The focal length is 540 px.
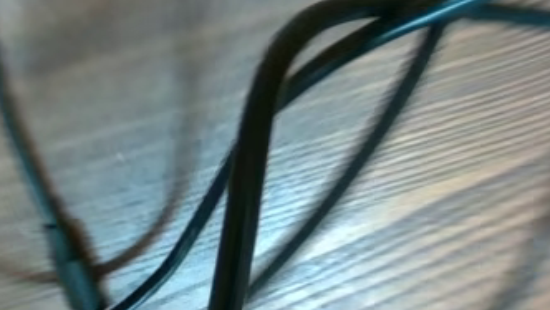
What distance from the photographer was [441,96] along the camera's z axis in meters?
0.193

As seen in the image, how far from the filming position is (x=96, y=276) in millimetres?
192

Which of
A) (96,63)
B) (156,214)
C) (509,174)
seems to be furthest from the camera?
(509,174)

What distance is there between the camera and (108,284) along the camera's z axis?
195 millimetres

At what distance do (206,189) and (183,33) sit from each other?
54 millimetres

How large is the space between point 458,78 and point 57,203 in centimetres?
14.3

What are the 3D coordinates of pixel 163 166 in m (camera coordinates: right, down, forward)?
(-0.039, 0.004, 0.181)

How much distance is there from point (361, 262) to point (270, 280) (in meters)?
0.037

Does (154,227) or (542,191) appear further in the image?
(542,191)

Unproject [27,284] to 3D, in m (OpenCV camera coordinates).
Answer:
(-0.092, 0.048, 0.187)

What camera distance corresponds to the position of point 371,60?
0.600 ft

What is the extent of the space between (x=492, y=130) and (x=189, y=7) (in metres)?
0.116

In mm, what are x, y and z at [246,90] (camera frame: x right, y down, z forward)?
(-10, -21, 177)

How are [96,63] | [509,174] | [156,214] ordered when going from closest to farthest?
1. [96,63]
2. [156,214]
3. [509,174]

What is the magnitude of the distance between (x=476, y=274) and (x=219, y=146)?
0.405 ft

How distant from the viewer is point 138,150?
177 millimetres

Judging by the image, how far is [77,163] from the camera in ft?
0.572

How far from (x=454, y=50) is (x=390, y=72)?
0.022 meters

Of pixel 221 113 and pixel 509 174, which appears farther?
pixel 509 174

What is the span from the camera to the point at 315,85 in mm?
182

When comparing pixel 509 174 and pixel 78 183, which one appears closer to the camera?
pixel 78 183

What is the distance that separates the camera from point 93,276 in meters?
0.192

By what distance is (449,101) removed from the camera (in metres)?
0.195
